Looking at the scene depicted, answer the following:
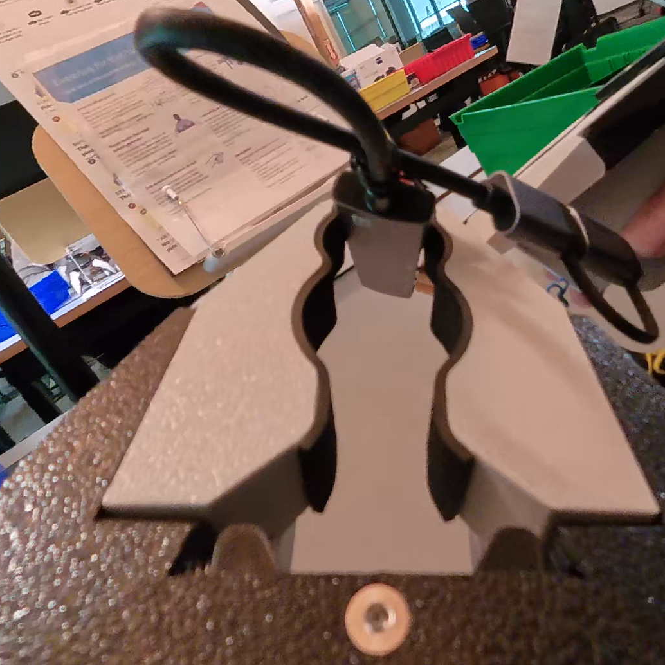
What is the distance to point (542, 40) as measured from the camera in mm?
3085

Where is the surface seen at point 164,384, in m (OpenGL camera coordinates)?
(-0.025, -0.007, -0.085)

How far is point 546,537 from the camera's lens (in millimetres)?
65

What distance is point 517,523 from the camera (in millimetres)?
68

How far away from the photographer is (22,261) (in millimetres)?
2112

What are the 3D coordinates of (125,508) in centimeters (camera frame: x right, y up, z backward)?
(-2.5, -2.1, -7.0)

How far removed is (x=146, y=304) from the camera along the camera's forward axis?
179.4cm

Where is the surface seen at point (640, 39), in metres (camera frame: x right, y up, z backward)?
(0.347, 0.331, -0.512)

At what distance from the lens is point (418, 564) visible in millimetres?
234

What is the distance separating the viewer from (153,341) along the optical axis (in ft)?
0.304

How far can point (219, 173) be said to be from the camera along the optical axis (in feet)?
1.778

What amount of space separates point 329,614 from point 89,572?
28 millimetres

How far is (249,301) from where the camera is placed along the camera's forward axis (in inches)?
3.94
